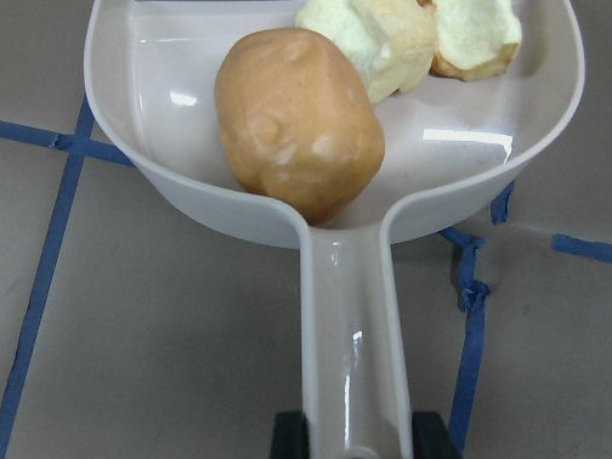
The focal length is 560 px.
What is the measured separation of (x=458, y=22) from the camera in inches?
10.02

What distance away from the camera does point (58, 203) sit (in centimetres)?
32.5

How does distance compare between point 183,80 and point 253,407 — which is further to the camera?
point 253,407

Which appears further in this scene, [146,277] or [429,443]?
[146,277]

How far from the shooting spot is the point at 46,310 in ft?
1.035

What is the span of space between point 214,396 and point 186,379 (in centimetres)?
1.8

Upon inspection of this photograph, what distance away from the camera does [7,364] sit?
312 mm

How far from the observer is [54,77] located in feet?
1.106

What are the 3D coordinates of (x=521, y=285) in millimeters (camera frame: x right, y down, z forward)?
(114, 30, 296)

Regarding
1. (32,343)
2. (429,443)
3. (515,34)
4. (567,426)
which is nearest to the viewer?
(429,443)

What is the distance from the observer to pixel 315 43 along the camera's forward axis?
21.8 centimetres

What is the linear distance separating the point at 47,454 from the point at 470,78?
29.1 cm

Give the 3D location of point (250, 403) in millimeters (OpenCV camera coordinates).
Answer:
(-29, 93, 298)

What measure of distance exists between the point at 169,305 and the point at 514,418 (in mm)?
192

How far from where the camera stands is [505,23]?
0.245 metres

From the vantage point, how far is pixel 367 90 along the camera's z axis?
0.776 feet

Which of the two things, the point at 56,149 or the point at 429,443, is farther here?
the point at 56,149

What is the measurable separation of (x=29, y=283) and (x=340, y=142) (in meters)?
0.212

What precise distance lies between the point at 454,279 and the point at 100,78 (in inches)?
7.77

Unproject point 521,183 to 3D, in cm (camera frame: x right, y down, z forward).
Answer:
(11.7, -2.5, 30.5)

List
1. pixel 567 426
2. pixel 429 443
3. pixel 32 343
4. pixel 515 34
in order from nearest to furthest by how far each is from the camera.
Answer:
pixel 429 443, pixel 515 34, pixel 567 426, pixel 32 343

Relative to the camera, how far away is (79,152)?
0.328 meters

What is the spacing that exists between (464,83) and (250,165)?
112 mm
